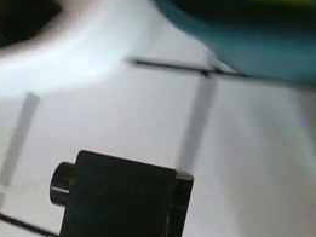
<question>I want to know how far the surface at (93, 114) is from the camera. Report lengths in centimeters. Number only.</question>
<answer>25.6</answer>
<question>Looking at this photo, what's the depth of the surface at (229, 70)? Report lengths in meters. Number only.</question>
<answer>0.239</answer>
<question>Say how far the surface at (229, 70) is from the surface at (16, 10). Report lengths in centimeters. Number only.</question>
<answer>11.8</answer>
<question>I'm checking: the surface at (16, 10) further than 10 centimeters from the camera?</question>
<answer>Yes.</answer>
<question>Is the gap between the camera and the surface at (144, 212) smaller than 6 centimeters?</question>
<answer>No.</answer>
